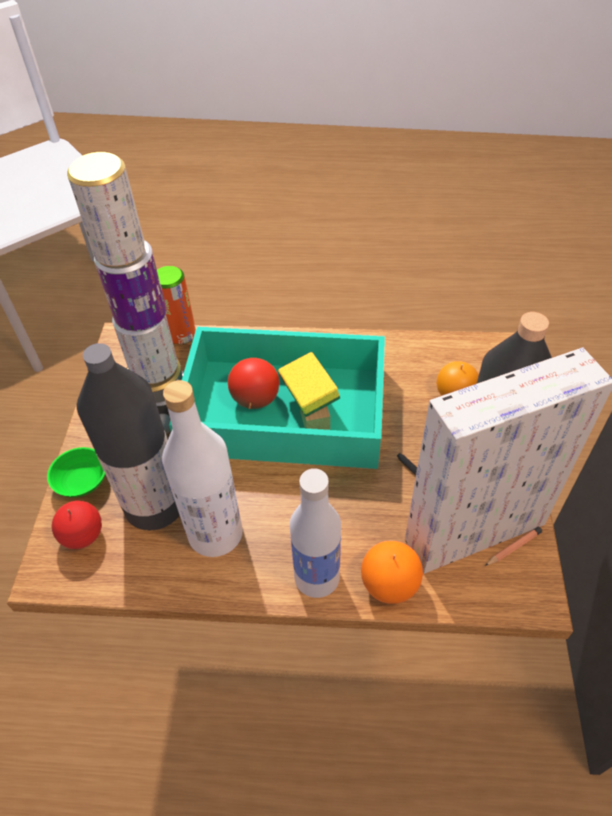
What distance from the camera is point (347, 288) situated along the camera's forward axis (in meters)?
2.340

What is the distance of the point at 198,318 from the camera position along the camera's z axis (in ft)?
7.433

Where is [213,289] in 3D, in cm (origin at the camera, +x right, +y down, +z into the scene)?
(-31.7, -40.7, 235.3)

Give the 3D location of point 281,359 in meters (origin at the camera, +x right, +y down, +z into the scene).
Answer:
(-0.040, -0.079, 1.124)

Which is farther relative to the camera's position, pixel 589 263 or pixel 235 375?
pixel 589 263

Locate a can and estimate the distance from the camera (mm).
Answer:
(177, 304), 1104 mm

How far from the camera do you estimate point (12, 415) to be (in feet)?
6.646

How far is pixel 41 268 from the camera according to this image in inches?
96.36

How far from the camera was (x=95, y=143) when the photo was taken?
297.0cm

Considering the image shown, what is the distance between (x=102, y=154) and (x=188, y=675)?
3.817 feet

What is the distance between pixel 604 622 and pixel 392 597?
722 mm

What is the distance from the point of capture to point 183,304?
1113mm

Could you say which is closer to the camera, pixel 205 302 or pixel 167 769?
pixel 167 769

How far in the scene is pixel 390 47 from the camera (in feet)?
8.949

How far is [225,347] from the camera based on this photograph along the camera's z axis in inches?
43.83

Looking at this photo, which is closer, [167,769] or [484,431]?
[484,431]

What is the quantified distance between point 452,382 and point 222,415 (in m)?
0.358

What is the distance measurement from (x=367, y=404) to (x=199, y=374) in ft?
0.893
